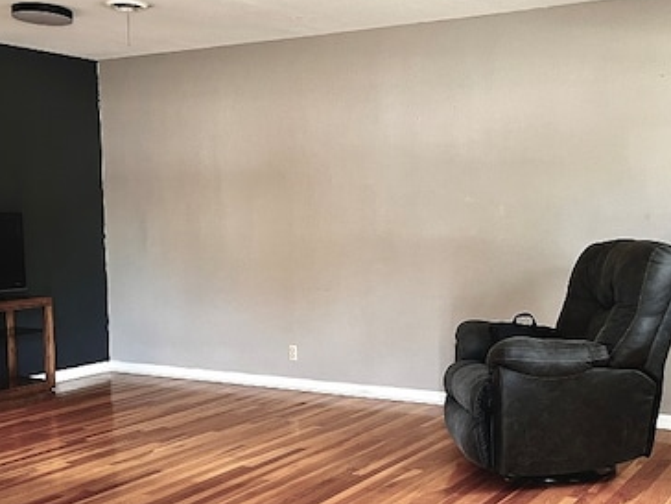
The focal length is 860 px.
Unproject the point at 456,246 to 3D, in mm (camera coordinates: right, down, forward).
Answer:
(719, -32, 5076)

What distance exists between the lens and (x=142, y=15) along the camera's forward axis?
5062 millimetres

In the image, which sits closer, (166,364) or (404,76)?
(404,76)

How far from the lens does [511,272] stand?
16.0ft

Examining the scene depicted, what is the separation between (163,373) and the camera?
6.38m

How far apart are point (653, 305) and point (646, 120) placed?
130 cm

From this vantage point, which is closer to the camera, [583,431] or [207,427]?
[583,431]

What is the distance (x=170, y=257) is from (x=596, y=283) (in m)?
3.38

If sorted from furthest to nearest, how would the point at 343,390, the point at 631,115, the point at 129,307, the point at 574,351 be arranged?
1. the point at 129,307
2. the point at 343,390
3. the point at 631,115
4. the point at 574,351

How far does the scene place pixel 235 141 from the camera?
19.5 ft

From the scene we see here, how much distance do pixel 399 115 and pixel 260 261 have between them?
4.62ft

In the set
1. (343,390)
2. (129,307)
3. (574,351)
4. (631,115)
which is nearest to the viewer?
(574,351)

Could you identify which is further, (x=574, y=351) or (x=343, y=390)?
(x=343, y=390)

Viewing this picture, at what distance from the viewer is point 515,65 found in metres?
4.82

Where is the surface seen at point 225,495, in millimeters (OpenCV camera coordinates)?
(-451, 1007, 3557)

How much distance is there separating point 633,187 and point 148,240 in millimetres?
3544

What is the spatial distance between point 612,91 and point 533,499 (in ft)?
7.46

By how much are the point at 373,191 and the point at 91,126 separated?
2379 mm

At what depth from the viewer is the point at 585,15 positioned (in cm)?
460

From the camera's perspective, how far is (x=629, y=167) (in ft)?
14.7

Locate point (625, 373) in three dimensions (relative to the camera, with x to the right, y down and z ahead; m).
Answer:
(1.22, 0.51, 3.52)

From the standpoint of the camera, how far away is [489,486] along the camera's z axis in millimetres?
3548

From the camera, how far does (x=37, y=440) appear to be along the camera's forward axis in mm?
4565
